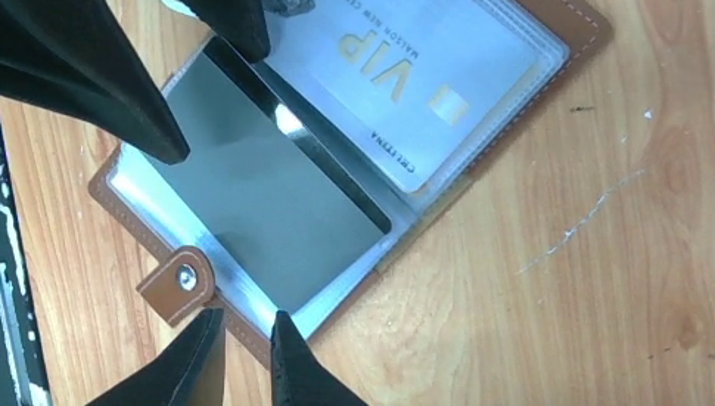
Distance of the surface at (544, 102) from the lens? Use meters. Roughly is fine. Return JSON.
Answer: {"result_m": 0.20}
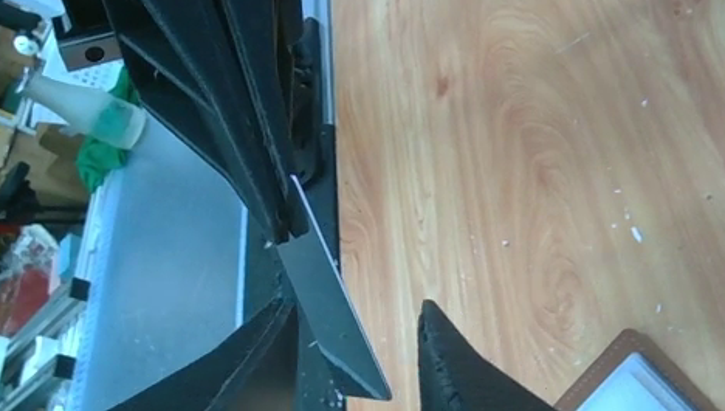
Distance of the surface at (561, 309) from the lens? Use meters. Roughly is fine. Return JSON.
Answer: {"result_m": 0.32}
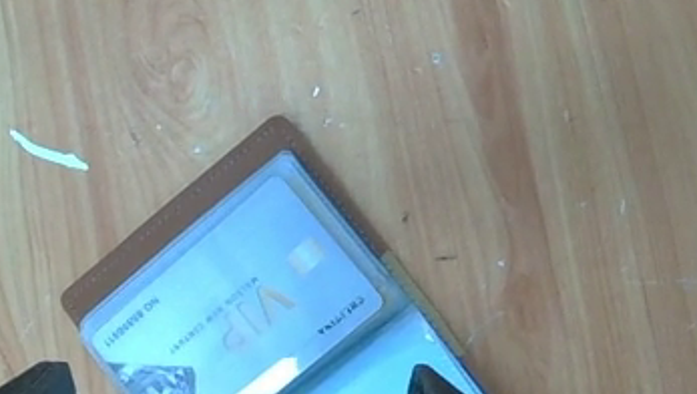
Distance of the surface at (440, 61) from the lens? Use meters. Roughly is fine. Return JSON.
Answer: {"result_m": 0.29}
